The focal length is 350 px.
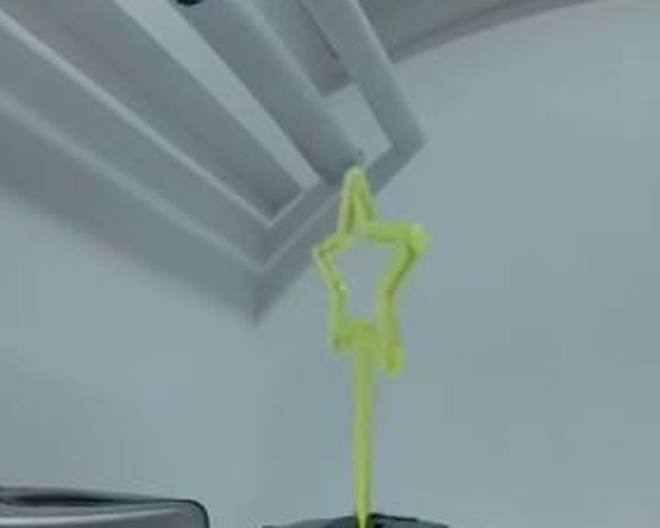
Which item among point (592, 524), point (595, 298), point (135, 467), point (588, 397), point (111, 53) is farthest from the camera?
point (111, 53)

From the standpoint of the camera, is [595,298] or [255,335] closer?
[595,298]

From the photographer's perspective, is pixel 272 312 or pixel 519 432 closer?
pixel 519 432

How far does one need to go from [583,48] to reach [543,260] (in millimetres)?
732

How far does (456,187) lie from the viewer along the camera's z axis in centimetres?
83.4

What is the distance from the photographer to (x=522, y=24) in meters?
1.036

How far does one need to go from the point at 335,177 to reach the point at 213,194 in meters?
0.357

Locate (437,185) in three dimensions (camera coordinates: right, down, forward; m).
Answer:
(0.260, -0.201, 0.869)

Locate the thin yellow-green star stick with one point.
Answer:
(366, 427)

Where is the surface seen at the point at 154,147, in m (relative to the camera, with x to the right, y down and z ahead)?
(-0.455, -0.315, 0.904)

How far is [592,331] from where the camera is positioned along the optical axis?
0.510 meters

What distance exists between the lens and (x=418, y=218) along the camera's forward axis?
849 millimetres

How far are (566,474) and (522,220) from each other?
500mm

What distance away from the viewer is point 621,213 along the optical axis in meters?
0.579

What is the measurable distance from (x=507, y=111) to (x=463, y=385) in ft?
2.361

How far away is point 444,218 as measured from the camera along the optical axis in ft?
2.643

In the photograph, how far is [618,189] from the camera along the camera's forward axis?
603 millimetres

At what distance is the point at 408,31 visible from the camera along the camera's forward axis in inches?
64.07
